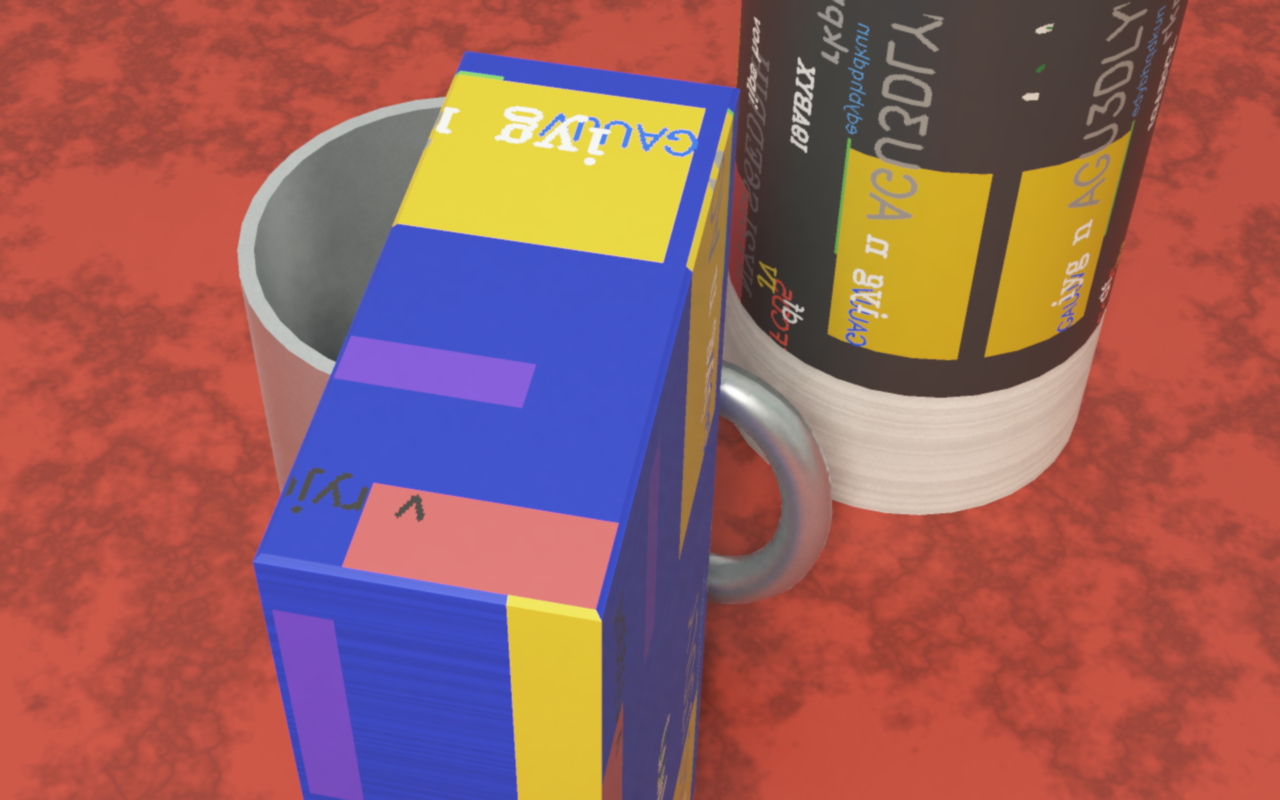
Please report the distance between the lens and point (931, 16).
356mm

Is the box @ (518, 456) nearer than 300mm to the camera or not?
yes

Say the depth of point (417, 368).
235mm

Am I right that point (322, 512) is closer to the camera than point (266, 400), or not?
yes

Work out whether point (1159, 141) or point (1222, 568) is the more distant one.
point (1159, 141)

